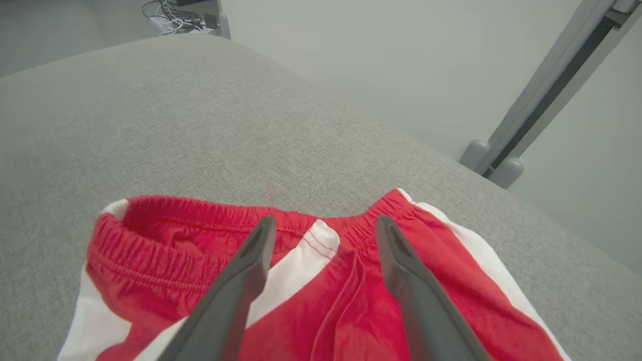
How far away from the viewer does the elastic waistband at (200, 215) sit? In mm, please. 152 mm
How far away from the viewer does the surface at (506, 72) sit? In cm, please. 41.4 cm
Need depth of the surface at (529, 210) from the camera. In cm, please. 23.1 cm
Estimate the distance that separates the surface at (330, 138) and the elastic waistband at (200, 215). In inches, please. 5.9 in
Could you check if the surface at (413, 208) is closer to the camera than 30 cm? yes
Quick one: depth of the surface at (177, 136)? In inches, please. 8.9 in
